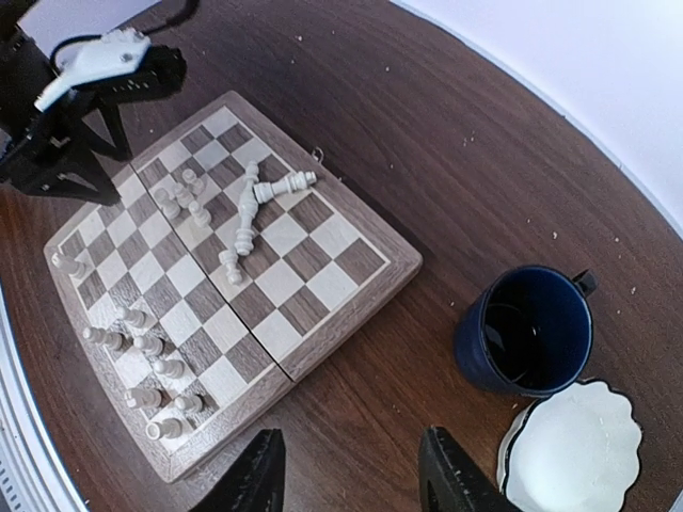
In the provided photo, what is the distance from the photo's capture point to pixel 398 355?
0.289 m

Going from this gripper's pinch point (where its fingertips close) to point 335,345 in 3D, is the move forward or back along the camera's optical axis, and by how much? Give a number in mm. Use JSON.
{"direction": "forward", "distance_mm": 176}

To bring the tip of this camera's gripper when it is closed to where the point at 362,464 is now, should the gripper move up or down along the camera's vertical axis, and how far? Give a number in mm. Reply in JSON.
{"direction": "down", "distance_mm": 114}

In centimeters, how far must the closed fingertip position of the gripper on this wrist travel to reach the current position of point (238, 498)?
4.1

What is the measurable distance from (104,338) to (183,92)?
0.327 meters

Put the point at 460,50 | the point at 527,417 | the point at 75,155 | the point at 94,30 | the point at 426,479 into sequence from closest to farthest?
the point at 426,479
the point at 75,155
the point at 527,417
the point at 460,50
the point at 94,30

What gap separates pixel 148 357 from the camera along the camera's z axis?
26.4 centimetres

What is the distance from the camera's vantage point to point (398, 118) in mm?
380

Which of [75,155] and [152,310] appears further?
[152,310]

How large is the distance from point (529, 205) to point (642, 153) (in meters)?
0.204

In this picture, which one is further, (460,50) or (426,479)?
(460,50)

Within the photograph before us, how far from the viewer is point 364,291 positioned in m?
0.283

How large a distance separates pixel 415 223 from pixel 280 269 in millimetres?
131

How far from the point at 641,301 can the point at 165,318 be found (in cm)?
46.9

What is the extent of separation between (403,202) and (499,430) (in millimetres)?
226

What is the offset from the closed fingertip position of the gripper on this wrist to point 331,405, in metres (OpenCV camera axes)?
(-0.014, 0.068, 0.182)

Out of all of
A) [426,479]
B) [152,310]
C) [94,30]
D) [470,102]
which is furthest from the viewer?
[94,30]

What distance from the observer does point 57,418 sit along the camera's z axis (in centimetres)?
26.2

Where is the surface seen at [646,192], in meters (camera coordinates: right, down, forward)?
(0.393, -0.080, 0.359)

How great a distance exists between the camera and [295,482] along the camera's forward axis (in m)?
0.251

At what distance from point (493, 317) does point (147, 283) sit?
0.303 m

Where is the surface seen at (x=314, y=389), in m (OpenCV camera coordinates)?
(-0.027, 0.111, 0.280)

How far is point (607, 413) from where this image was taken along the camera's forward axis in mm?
237

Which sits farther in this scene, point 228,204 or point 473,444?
point 228,204

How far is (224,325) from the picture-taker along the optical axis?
0.274 m

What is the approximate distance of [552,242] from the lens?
323 mm

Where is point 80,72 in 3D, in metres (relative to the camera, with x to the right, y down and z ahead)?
(-0.155, -0.106, 0.153)
